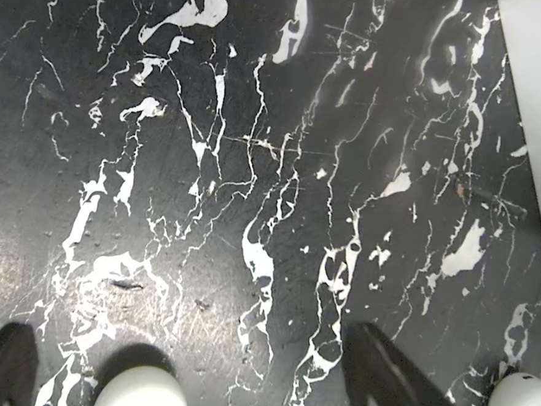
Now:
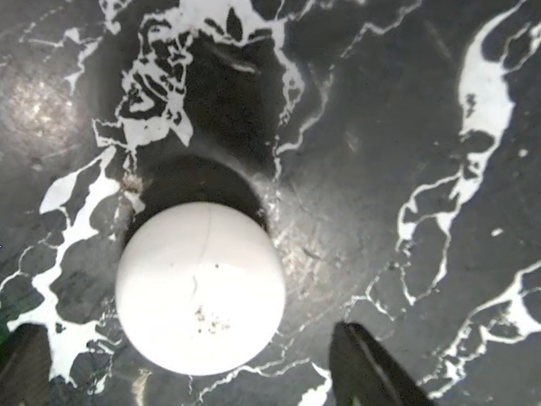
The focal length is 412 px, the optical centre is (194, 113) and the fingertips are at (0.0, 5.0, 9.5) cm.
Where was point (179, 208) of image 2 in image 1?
[118, 377]
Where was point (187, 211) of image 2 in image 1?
[122, 378]
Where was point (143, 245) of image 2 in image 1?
out of view
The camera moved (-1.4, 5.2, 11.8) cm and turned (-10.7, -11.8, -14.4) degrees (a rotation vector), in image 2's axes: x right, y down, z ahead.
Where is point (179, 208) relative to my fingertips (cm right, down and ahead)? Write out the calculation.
Same point in image 1: (118, 377)
Lens distortion: small, but non-square pixels can throw off triangulation
Estimated depth ~ 11.7 cm
Right of the camera ~ -0.4 cm
Down from the camera ~ 2.5 cm
Offset = (right, down, depth) - fingertips = (-0.4, 2.5, 11.7) - (0.0, 5.0, 9.5) = (-0.4, -2.5, 2.2) cm
Between the fingers? no
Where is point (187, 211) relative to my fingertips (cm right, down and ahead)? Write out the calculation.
Same point in image 1: (122, 378)
Lens distortion: small, but non-square pixels can throw off triangulation
Estimated depth ~ 11.6 cm
Right of the camera ~ -0.2 cm
Down from the camera ~ 2.6 cm
Offset = (right, down, depth) - fingertips = (-0.2, 2.6, 11.6) - (0.0, 5.0, 9.5) = (-0.2, -2.4, 2.1) cm
Between the fingers? no
